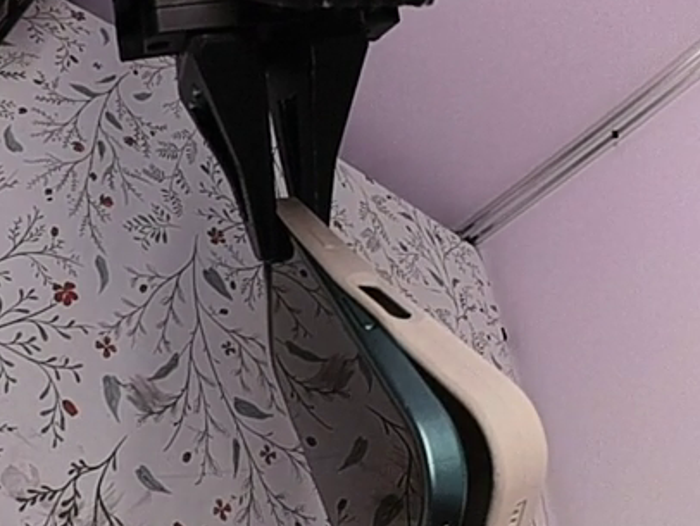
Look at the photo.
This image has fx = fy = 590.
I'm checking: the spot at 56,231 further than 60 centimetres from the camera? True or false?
False.
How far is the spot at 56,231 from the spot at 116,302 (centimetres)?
Approx. 6.8 centimetres.
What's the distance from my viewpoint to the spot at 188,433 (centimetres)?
Approx. 37.2 centimetres.
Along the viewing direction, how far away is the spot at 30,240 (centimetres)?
Approx. 36.1 centimetres.
